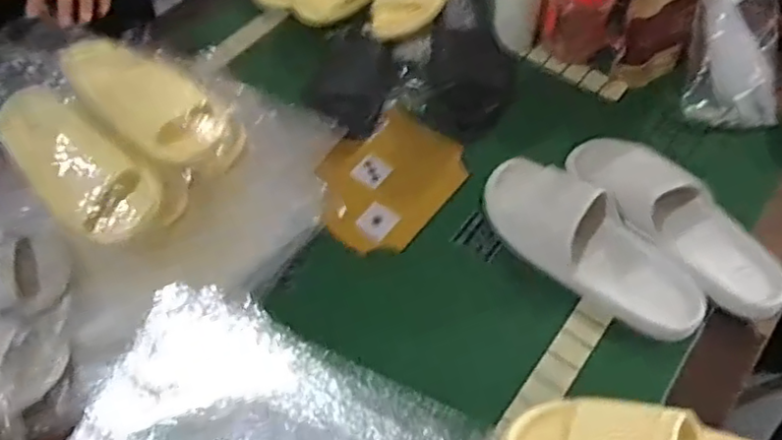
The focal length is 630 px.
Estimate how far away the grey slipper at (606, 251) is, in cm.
70.8
